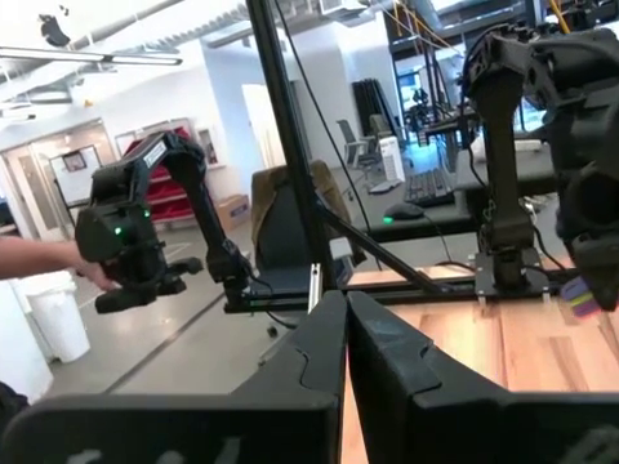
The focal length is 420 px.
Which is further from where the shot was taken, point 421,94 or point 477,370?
point 421,94

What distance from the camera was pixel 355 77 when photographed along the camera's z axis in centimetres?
565.9

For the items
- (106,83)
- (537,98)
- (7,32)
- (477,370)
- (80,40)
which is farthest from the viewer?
(106,83)

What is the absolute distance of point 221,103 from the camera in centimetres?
578.7

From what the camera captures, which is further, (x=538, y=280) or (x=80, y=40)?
(x=80, y=40)

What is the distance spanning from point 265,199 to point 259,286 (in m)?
1.527

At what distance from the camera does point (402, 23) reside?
526.5 centimetres

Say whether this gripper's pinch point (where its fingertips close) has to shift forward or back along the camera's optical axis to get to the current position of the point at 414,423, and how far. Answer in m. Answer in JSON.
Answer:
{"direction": "back", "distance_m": 0.051}

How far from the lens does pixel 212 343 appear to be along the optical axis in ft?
9.117

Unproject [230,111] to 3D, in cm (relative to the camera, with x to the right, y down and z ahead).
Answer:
(-111.4, -168.9, 587.4)

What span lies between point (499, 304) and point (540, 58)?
48.8cm

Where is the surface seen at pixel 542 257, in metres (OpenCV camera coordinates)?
(0.467, 0.051, 0.835)

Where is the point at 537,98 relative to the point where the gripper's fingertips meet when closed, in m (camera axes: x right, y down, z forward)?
(0.224, -0.157, 0.320)

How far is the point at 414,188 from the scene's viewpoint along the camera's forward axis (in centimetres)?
143.9

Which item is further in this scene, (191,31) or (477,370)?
(191,31)

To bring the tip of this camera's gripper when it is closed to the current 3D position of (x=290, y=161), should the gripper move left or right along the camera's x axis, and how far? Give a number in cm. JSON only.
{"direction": "left", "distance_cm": 4.7}

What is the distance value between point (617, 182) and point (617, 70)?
0.104 meters

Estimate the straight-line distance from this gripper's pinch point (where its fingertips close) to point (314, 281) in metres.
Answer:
0.782

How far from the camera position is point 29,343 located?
2.582 metres

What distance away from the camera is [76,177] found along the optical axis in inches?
227.25

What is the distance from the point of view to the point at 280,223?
246.0cm

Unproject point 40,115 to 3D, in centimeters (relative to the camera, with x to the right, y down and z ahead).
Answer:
(-365.8, -158.6, 564.2)

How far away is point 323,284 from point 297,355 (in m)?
0.837

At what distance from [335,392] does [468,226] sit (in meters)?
1.153

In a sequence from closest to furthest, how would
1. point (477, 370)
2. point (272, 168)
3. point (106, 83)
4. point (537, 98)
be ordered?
point (537, 98) < point (477, 370) < point (272, 168) < point (106, 83)

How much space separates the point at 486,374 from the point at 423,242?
63.9 centimetres

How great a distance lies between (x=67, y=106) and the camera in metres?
5.707
